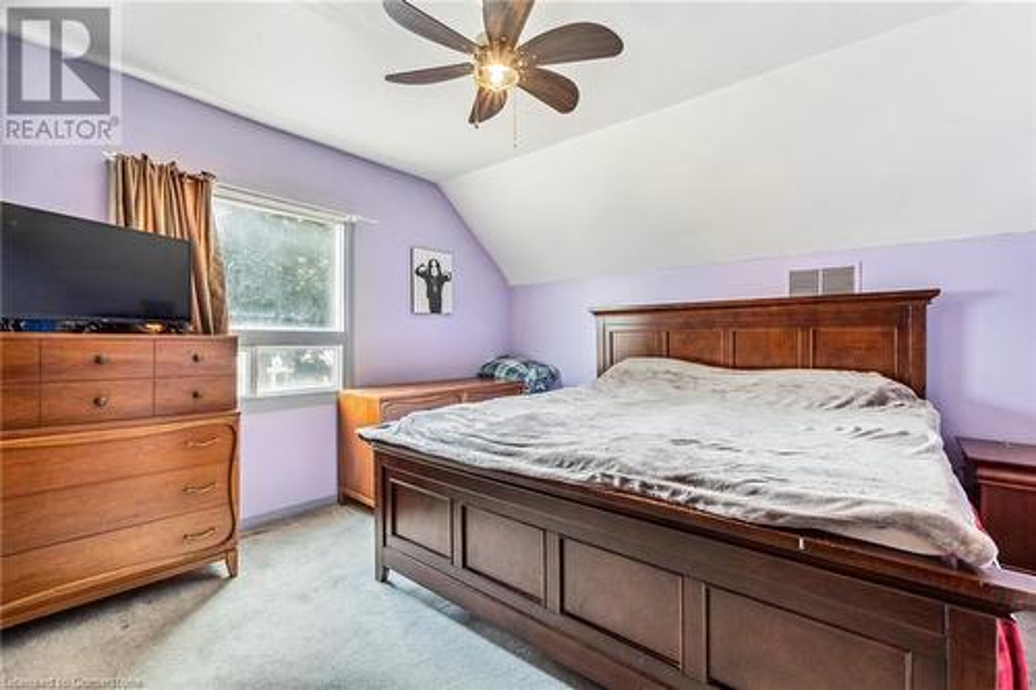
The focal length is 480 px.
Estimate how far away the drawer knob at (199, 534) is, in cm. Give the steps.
Opposite edges: (182, 539), (217, 530)
Real span ≈ 18.2 cm
Span in pixels = √((217 − 182)² + (539 − 530)²) = 36 px
Depth = focal length × real span / span in pixels = 480 × 18.2 / 36 = 242.7 cm
